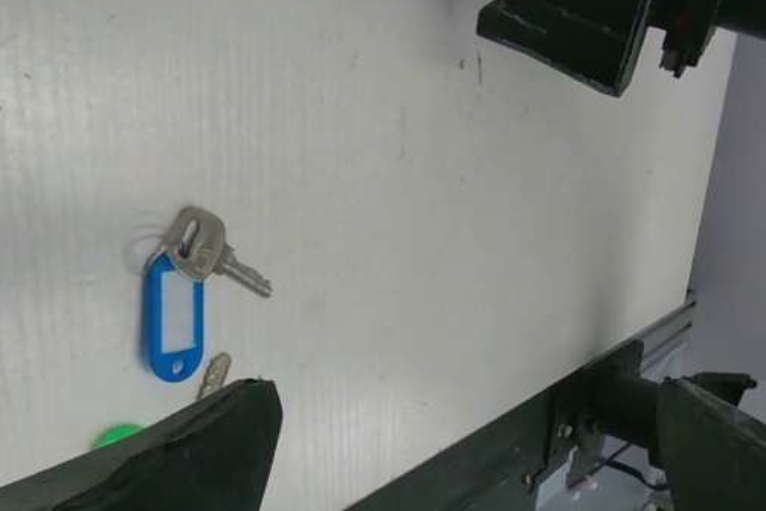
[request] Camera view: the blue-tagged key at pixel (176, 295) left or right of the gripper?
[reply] left
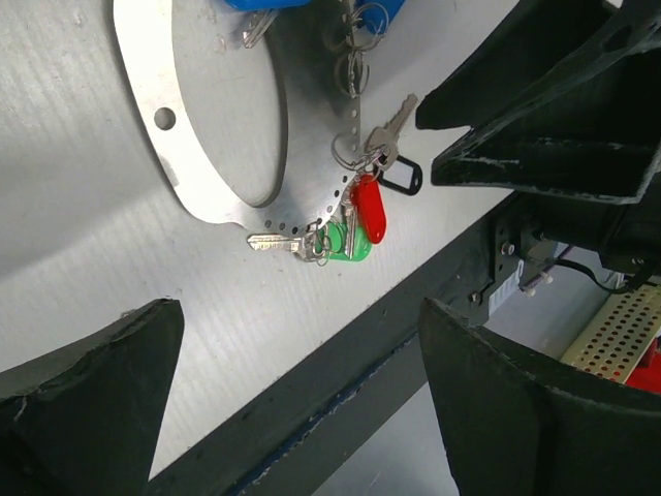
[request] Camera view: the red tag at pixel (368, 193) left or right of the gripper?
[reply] right
